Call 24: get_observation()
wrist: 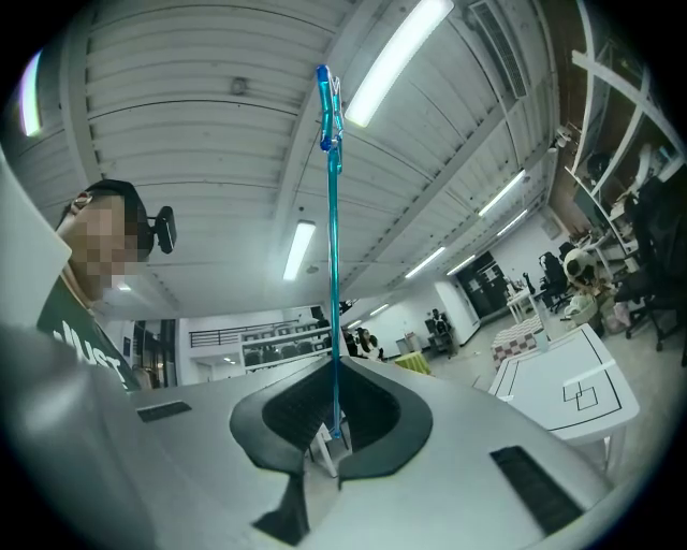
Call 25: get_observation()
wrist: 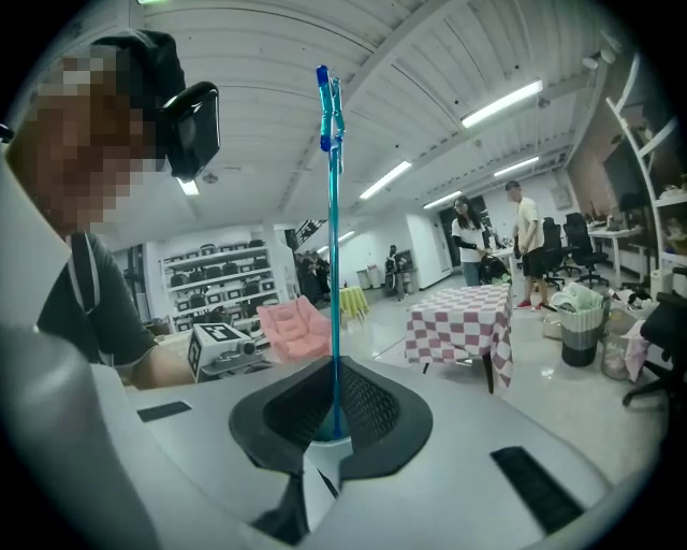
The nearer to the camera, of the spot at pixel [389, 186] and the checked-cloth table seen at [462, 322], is the checked-cloth table seen at [462, 322].
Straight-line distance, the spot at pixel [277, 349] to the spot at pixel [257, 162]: 2.57 m.
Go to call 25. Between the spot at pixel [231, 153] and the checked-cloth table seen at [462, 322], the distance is 3.01 m.
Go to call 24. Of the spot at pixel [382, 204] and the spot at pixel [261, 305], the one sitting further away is the spot at pixel [261, 305].
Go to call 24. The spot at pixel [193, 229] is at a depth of 1.50 m.
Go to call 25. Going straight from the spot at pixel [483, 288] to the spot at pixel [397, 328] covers 1.61 m.
